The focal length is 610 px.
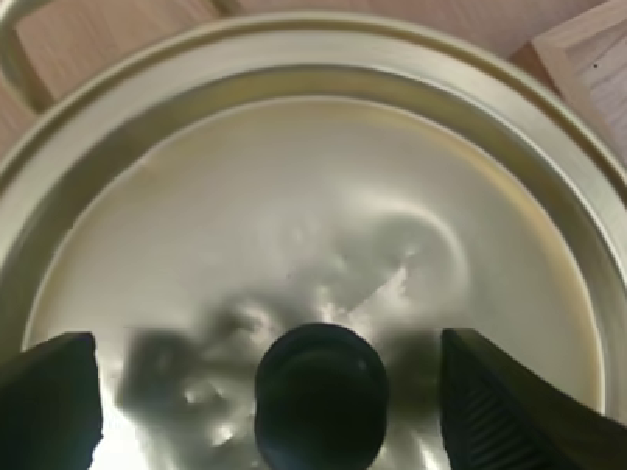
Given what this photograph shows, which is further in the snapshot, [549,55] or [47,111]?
[549,55]

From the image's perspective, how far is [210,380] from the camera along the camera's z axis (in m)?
0.132

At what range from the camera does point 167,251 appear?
138 millimetres

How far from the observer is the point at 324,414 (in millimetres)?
106

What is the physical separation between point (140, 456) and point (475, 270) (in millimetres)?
84

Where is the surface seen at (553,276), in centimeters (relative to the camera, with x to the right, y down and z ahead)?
(5.5, 0.9, 13.8)

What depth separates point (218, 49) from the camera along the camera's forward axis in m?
0.136

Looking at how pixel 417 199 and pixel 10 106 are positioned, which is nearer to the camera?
pixel 417 199

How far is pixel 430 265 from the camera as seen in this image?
0.135 m

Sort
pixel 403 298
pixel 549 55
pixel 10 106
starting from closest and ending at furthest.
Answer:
1. pixel 403 298
2. pixel 549 55
3. pixel 10 106

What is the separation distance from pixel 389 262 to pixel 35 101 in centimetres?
8.8

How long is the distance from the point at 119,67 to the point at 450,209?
0.267 ft

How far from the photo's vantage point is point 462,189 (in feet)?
0.458

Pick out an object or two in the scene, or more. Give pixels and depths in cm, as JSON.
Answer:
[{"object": "black knob", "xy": [321, 403], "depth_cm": 10.6}, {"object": "lid", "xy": [338, 204], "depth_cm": 13.7}]

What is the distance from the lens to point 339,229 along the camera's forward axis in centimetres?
13.6

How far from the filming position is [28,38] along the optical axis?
21.1 cm

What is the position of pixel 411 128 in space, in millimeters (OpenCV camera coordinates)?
(23, -25, 142)

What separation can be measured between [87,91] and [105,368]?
0.062 m
